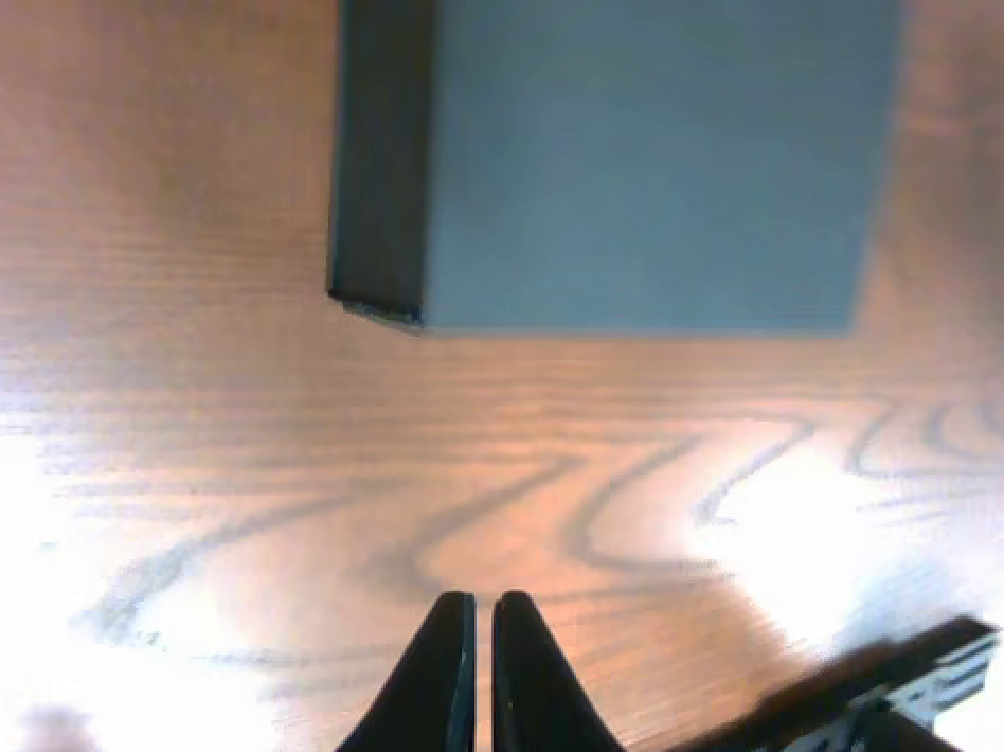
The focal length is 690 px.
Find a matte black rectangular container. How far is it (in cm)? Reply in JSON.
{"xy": [608, 172], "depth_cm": 21.6}
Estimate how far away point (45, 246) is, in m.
0.218
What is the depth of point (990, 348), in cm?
53.8
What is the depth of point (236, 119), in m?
0.240
